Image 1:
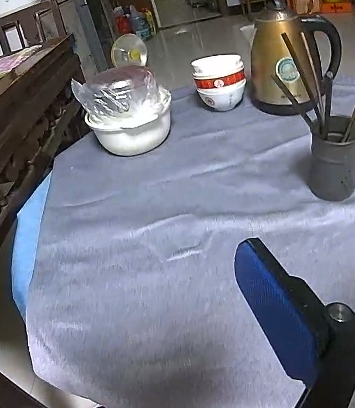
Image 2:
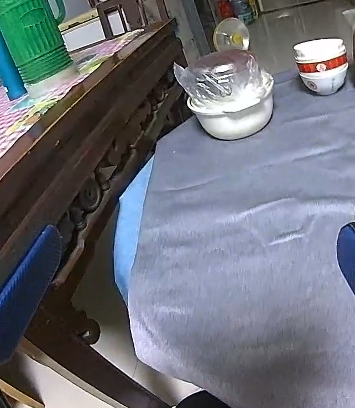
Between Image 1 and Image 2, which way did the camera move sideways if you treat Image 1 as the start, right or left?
Left
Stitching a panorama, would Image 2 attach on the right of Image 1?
No
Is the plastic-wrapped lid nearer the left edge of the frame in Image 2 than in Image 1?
No
